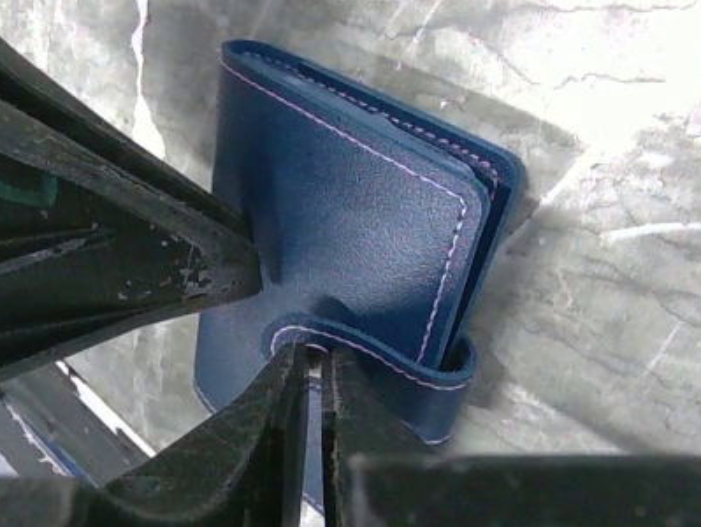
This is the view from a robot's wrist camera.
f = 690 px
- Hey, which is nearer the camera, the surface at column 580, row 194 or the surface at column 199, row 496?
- The surface at column 199, row 496.
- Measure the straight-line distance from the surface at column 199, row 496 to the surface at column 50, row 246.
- Roughly 8.0 cm.
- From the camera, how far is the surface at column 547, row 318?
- Roughly 13.9 cm.
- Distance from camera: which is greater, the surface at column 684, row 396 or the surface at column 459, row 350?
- The surface at column 459, row 350.
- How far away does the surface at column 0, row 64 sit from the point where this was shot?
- Roughly 13.5 cm.
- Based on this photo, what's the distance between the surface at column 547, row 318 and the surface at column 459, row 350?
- Roughly 1.9 cm.
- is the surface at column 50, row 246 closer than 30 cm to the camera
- Yes.
